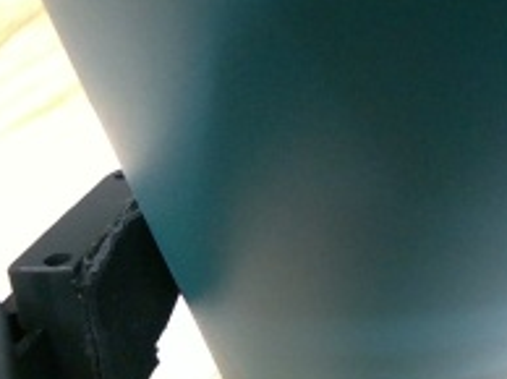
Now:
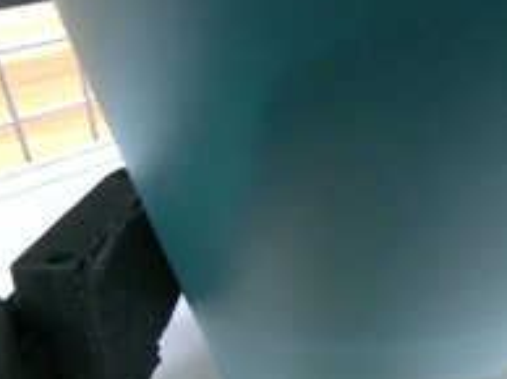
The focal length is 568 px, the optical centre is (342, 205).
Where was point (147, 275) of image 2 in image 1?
on the gripper
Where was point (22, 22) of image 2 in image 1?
out of view
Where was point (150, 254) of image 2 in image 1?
on the gripper
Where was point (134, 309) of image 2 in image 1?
on the gripper
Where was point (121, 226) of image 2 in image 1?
on the gripper
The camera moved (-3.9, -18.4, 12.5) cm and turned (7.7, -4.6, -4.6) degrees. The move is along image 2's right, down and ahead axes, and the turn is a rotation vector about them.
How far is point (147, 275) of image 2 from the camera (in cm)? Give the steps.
Match in image 1: it moves with the camera, so can't triangulate
Depth by eye ~ 8.8 cm
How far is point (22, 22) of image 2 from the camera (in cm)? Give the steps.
Match in image 1: out of view, so can't triangulate
Depth by eye ~ 31.0 cm
